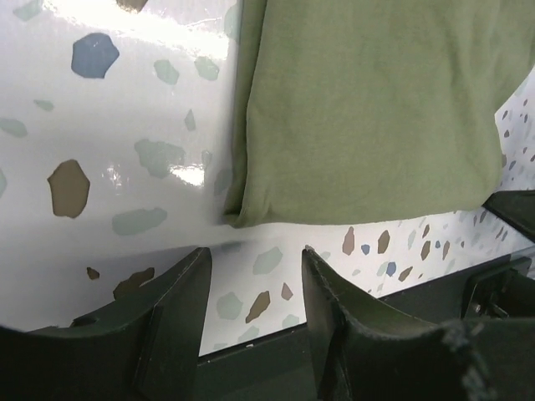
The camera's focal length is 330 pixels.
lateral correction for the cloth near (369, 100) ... right
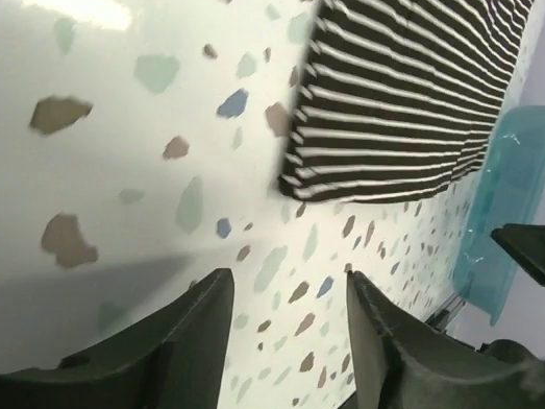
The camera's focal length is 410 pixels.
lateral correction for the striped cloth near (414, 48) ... right
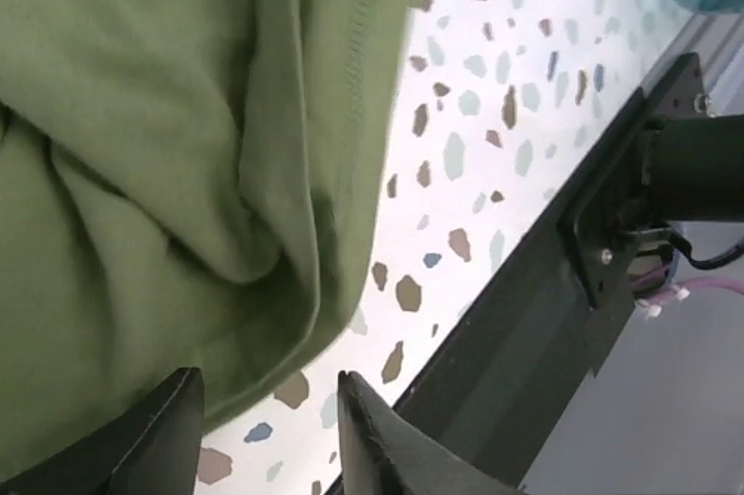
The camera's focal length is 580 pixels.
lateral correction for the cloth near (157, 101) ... left
